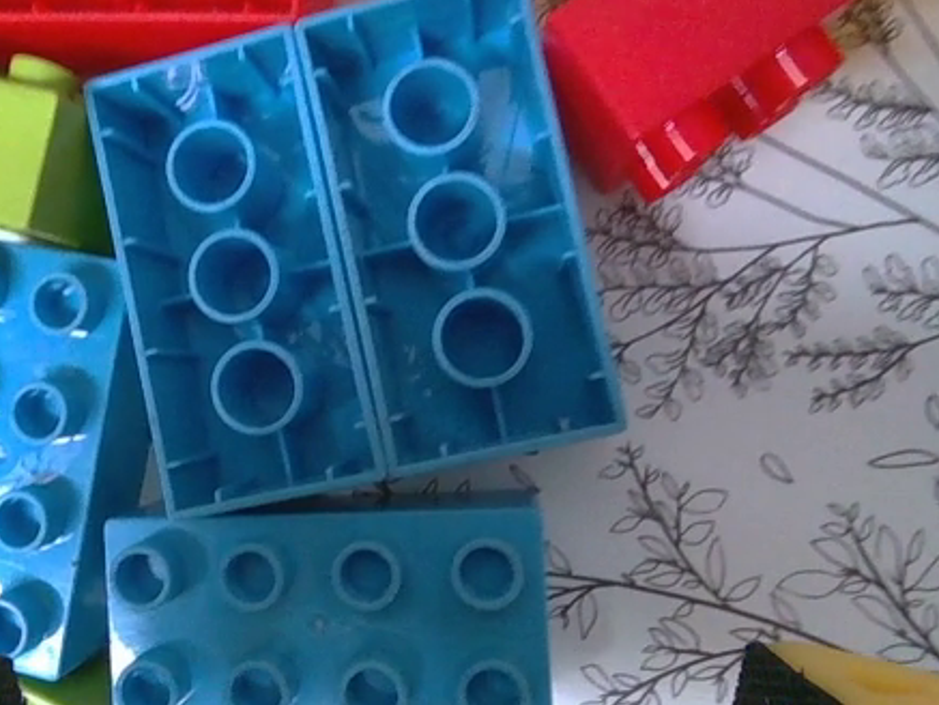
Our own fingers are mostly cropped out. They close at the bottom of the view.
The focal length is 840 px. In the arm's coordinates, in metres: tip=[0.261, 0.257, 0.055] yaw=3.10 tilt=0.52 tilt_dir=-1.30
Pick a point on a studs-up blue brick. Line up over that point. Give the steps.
Studs-up blue brick: at (329, 622)
Spot straight below the gripper: (405, 637)
Gap right in the picture ≈ -0.011 m
Gap up in the picture ≈ 0.003 m
Picture right, in the arm's axes = (cos(yaw), sin(yaw)) = (cos(3.10), sin(3.10)) = (-0.999, 0.042)
Picture up, in the arm's axes = (-sin(yaw), cos(yaw)) = (-0.042, -0.999)
Move = gap right × picture right + gap up × picture up = -0.011 × (-0.999, 0.042) + 0.003 × (-0.042, -0.999) = (0.011, -0.003) m
Goal = tip + move = (0.261, 0.257) + (0.011, -0.003) = (0.272, 0.254) m
Distance to move = √(0.011² + (-0.003)²) = 0.011 m
Lined up before moving (within 0.02 m)? 0.011 < 0.02, so yes
